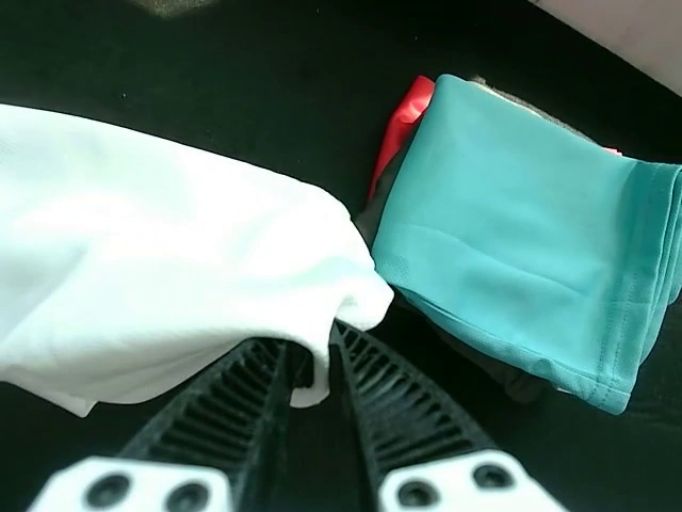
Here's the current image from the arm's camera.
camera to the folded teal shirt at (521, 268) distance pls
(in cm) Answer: 24.8
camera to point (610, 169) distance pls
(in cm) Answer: 28.2
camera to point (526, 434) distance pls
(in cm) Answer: 28.9
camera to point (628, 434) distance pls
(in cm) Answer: 31.3
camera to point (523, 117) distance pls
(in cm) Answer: 27.5
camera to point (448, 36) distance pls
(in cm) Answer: 36.3
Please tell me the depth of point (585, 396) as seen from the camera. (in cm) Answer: 23.9
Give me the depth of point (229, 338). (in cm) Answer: 12.9
